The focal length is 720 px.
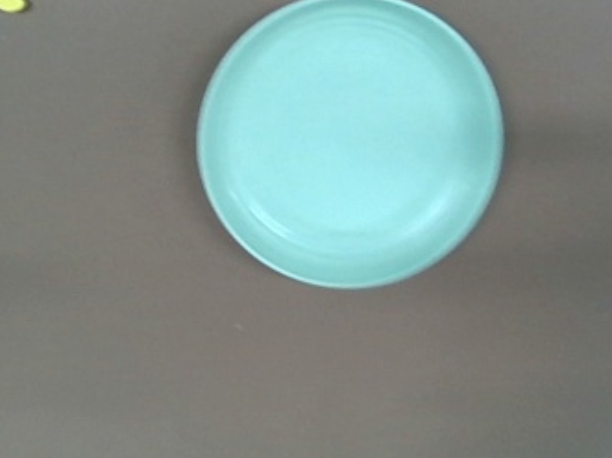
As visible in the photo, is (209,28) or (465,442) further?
(465,442)

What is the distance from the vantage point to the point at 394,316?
538mm

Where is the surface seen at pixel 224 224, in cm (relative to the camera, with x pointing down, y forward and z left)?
(-0.3, 48.7, 5.5)

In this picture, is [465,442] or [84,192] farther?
[465,442]

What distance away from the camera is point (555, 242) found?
516mm

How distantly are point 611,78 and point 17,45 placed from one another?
396 mm

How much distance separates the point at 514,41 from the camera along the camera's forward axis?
0.468 meters

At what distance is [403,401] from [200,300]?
179mm

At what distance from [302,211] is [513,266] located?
0.161 m

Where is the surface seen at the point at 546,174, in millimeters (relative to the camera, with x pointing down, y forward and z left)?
(-38, 499, -169)

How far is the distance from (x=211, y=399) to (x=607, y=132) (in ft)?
1.166

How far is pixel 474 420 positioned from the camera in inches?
22.40

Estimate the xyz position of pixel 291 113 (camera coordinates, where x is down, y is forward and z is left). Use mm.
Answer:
(-77, 477, 10)

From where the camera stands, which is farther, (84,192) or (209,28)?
(84,192)

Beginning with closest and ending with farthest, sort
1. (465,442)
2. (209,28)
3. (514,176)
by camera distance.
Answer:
1. (209,28)
2. (514,176)
3. (465,442)

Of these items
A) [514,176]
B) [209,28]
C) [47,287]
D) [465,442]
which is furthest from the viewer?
[465,442]

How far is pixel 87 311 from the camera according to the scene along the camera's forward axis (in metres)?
0.540

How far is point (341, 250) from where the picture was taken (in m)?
0.508

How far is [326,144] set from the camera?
1.593 feet

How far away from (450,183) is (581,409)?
225mm

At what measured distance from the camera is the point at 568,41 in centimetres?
46.8

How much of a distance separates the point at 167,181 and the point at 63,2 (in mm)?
134

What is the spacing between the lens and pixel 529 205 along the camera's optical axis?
507 mm
